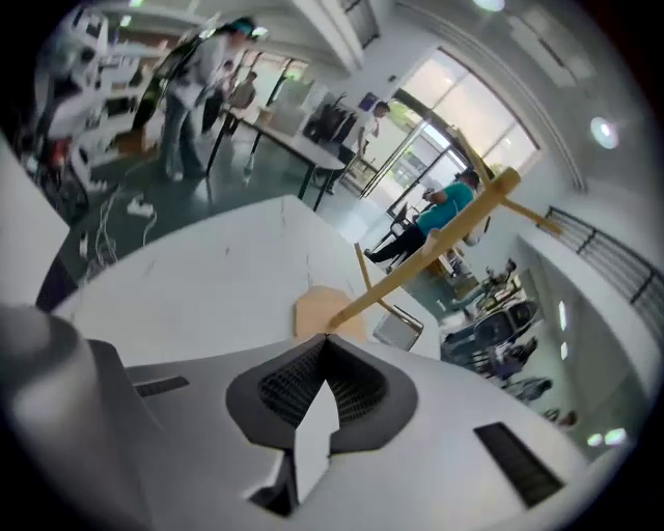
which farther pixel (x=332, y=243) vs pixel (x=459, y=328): Pixel (x=459, y=328)
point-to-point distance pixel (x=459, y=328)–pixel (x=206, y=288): 392.3 cm
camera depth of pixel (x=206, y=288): 21.7 cm
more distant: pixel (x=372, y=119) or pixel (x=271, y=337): Pixel (x=372, y=119)
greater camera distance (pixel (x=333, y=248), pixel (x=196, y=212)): Pixel (x=196, y=212)
